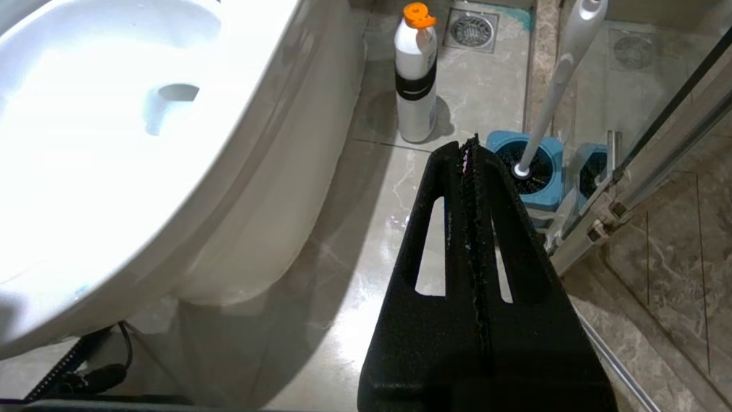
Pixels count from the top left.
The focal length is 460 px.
gripper aperture needed for the cleaner at pixel (416, 34), in mm? Just the number.
57
Could you estimate how far the cleaner at pixel (416, 34) is from the camera, in mm? Just the number.
583
